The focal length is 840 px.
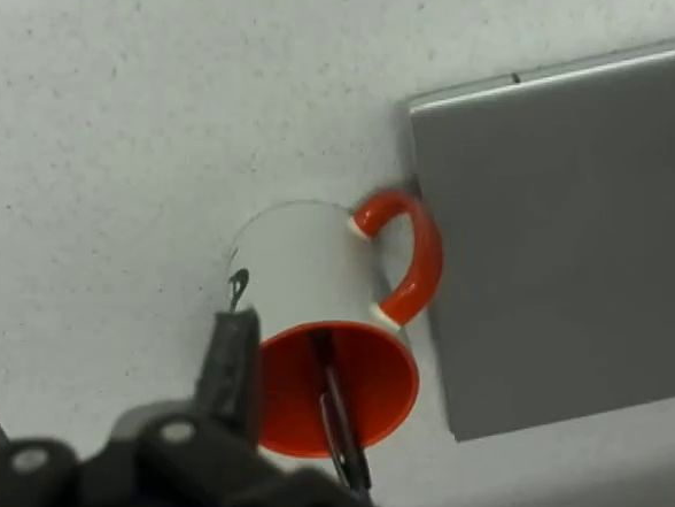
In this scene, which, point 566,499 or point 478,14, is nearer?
point 478,14

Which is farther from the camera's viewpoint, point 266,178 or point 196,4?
point 266,178

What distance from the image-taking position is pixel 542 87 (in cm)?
38.5

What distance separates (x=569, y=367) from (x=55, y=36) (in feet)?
1.070

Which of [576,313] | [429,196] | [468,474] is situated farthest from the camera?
[468,474]

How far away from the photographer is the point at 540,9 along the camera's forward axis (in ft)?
1.250

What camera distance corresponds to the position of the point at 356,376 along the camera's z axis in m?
0.415

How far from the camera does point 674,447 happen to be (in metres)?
0.570

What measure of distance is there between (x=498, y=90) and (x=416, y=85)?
3.8 centimetres

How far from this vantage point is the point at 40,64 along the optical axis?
369 mm

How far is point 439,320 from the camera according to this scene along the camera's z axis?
0.454 m

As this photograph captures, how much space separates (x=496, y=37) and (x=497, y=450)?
282 millimetres

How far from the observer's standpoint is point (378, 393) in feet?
1.313

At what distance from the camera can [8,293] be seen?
0.437m

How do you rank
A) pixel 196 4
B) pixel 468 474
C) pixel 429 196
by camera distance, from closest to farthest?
pixel 196 4 → pixel 429 196 → pixel 468 474

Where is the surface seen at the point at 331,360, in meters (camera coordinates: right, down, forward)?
(-0.003, 0.050, 0.396)

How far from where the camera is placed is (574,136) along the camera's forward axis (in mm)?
400

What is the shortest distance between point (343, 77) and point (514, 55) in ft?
0.263

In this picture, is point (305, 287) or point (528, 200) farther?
point (528, 200)

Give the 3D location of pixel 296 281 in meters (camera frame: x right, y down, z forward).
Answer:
(-0.018, 0.012, 0.370)

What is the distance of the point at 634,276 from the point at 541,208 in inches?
2.91

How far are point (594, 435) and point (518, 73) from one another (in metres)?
0.270

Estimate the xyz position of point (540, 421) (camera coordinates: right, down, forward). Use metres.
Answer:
(0.122, 0.101, 0.512)
